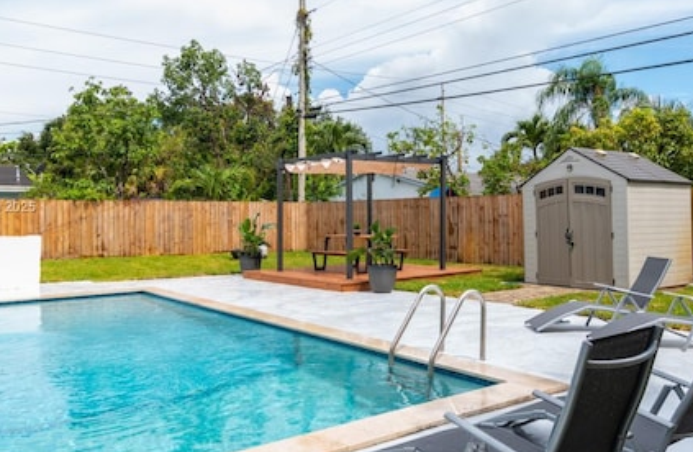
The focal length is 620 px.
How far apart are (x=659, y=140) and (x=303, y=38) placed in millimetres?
12707

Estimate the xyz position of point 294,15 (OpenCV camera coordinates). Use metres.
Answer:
(-2.02, -8.09, 23.55)

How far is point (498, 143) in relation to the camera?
28.4 metres

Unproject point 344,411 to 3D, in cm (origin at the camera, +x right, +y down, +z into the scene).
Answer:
(-1, 153, 516)

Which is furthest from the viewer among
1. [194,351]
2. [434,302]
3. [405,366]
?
[434,302]

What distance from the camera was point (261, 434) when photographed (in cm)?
473

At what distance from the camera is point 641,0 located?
1663 cm

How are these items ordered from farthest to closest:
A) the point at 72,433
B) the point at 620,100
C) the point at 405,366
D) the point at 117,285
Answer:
the point at 620,100, the point at 117,285, the point at 405,366, the point at 72,433

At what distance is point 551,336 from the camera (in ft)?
23.3

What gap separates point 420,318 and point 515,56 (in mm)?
11839

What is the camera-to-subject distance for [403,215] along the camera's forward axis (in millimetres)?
18160

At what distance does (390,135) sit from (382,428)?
24519mm

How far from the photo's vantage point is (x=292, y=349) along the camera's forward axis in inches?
288

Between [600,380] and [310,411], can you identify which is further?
[310,411]

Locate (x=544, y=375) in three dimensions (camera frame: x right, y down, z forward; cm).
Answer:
(170, 128, 533)

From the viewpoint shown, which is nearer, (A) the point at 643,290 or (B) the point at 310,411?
(B) the point at 310,411

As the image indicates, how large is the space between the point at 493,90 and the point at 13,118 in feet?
121

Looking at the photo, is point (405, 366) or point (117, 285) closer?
point (405, 366)

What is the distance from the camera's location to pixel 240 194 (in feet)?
77.2

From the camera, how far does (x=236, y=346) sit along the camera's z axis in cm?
767

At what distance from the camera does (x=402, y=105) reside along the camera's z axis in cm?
2276

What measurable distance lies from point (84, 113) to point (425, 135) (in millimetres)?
13830

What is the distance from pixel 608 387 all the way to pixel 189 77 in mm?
33220
